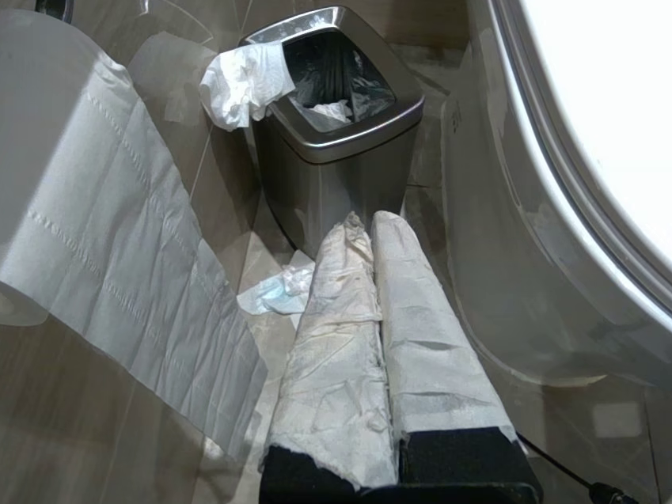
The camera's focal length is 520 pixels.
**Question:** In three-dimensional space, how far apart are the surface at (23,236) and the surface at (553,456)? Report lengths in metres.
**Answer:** 0.707

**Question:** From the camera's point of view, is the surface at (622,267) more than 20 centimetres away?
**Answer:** Yes

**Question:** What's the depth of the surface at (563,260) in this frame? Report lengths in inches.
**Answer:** 15.9

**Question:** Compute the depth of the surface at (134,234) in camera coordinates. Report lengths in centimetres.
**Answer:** 21.3

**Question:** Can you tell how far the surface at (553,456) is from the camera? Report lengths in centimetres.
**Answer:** 68.0

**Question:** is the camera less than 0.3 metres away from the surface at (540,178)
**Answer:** No

